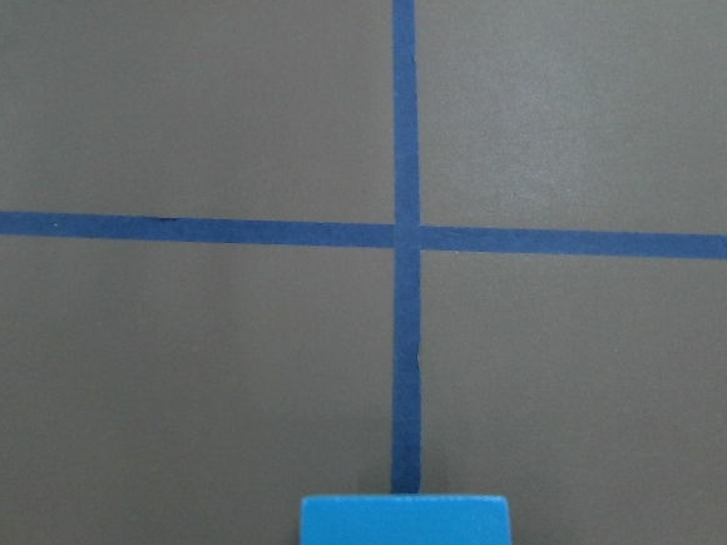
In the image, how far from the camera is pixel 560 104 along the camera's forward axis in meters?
0.241

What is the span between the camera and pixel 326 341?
208 millimetres

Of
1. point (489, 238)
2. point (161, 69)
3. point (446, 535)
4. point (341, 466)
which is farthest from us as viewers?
point (161, 69)

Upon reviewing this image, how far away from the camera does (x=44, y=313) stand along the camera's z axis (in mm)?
210

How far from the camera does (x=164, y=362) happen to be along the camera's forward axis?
205 millimetres

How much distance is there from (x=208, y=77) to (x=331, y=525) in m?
0.187

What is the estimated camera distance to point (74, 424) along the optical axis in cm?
19.7

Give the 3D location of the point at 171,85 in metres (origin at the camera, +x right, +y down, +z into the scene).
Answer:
(-0.082, -0.079, 0.243)

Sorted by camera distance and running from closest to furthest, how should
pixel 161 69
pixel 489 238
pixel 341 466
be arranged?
pixel 341 466, pixel 489 238, pixel 161 69

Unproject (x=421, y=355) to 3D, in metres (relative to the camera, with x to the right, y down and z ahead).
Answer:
(0.021, 0.029, 0.206)

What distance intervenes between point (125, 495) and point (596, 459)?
157 millimetres

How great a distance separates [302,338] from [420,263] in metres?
0.052

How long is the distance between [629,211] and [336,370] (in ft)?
0.421

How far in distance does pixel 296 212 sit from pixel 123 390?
0.090 m

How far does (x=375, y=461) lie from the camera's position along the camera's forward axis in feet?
0.638

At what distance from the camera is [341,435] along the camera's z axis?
0.647ft

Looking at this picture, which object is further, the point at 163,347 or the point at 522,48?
the point at 522,48

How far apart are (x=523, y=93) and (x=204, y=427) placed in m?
0.182

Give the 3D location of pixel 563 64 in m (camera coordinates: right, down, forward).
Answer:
(0.085, -0.089, 0.248)

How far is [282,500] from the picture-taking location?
0.190m

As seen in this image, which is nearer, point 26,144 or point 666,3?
point 26,144

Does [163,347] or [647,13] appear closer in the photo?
[163,347]

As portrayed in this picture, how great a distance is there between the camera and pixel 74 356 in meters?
0.205
